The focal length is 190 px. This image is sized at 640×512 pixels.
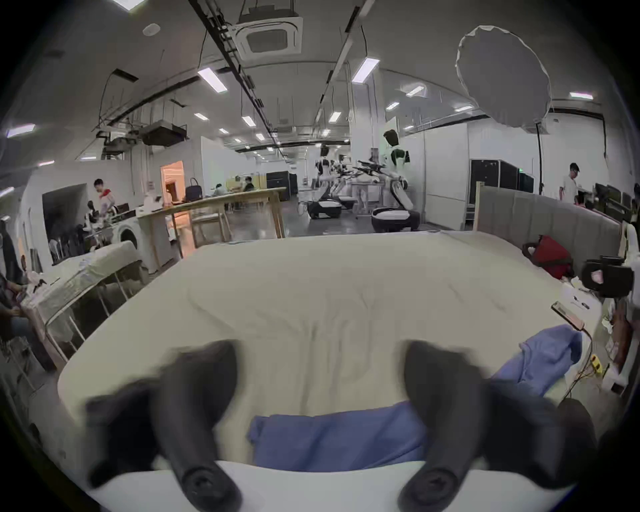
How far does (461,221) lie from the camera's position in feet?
7.819

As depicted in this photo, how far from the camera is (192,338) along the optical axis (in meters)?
0.357

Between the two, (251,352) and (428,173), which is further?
(428,173)

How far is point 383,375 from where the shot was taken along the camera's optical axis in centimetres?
27.1

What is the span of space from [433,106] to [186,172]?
409.48 inches

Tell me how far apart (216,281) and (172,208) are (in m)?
1.546

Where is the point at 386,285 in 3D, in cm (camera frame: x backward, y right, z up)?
(-55.4, 20.4, -8.8)

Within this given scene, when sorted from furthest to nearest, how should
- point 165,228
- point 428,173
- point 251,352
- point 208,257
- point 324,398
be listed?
point 428,173 → point 165,228 → point 208,257 → point 251,352 → point 324,398

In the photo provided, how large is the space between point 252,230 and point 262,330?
3.476 metres

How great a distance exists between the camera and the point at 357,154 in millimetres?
5239

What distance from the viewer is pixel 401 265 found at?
681 millimetres

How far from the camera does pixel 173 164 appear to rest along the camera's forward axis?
5.035 m

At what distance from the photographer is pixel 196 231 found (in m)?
2.855

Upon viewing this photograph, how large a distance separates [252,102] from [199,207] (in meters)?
5.041

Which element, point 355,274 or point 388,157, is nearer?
point 355,274

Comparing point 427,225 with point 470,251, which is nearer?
point 470,251

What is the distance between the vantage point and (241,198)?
64.45 inches

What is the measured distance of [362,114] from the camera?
471.9 centimetres

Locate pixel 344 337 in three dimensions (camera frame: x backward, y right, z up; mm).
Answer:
(-368, 51, -168)

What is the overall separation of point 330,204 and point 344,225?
0.700 metres

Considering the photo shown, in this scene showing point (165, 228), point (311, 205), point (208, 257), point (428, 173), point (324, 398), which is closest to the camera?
point (324, 398)

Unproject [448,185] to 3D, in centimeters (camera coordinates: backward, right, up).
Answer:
(-249.7, 208.2, 115.5)

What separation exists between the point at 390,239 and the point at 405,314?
0.660 metres
